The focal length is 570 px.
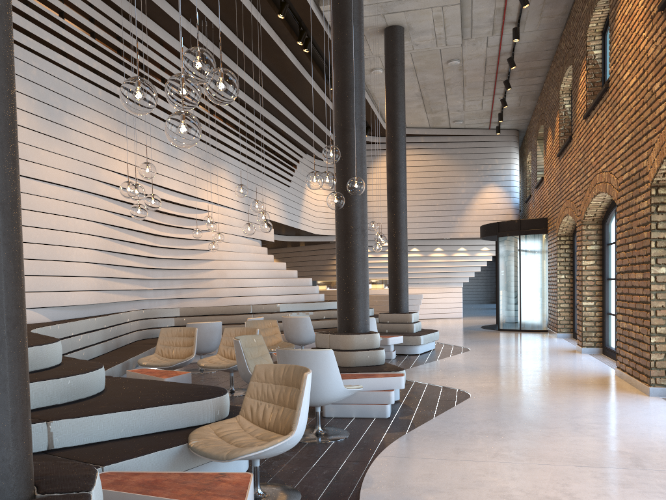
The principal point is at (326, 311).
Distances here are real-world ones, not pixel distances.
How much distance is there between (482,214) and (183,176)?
457 inches

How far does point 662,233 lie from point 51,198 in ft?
22.1

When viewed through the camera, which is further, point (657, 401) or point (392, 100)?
point (392, 100)

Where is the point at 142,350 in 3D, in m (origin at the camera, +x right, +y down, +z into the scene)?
(-2.69, 0.56, 8.38)

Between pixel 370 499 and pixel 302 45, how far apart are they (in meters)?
9.52

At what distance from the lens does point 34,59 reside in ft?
21.1

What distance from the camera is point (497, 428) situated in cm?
492

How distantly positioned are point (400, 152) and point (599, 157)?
11.7 ft

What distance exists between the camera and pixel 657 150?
18.9ft

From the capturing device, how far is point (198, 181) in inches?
405

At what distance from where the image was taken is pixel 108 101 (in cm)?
775

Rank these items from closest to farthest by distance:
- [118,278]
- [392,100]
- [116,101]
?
[116,101]
[118,278]
[392,100]

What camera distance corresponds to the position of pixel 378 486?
357cm

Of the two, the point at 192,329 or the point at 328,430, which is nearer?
the point at 328,430

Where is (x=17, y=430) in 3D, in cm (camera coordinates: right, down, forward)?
(-80, 30, 148)

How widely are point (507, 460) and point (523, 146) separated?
59.2ft

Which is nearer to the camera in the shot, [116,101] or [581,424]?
[581,424]

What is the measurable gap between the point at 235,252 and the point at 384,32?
5043 mm

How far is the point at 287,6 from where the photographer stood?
374 inches

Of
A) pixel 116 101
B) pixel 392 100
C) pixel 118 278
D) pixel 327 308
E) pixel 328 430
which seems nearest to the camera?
pixel 328 430

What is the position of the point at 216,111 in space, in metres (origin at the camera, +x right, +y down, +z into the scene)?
(-2.14, -3.90, 11.17)

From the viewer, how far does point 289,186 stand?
15.5 meters

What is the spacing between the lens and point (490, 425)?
16.4ft
